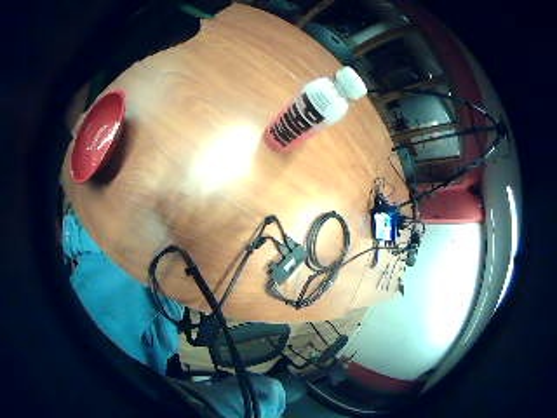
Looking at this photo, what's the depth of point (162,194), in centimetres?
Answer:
15.8
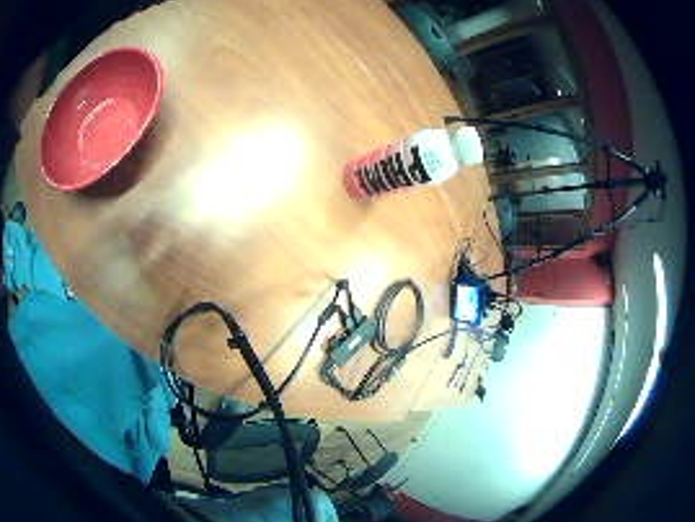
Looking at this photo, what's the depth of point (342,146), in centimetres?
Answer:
26.9
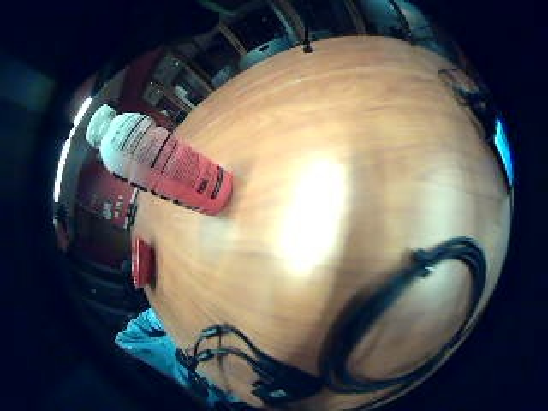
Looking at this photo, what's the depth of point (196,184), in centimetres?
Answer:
11.1
